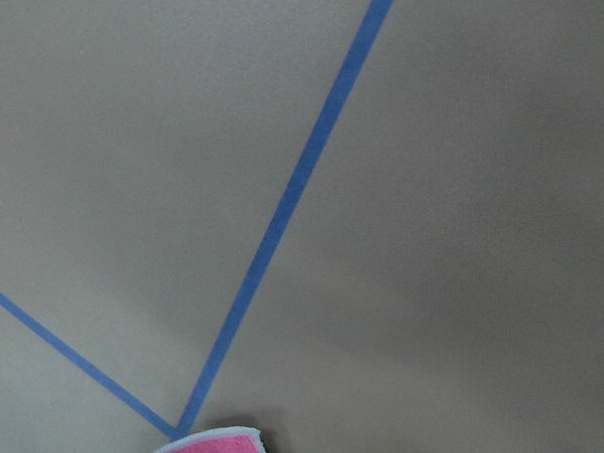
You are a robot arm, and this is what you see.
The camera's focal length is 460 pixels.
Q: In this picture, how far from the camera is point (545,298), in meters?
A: 0.228 m.
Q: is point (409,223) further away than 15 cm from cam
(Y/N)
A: Y.
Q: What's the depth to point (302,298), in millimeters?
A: 274 mm.
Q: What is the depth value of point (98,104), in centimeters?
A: 30.2 cm.
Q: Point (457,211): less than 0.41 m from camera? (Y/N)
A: Y.
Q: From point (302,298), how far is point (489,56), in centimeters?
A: 16.4 cm.
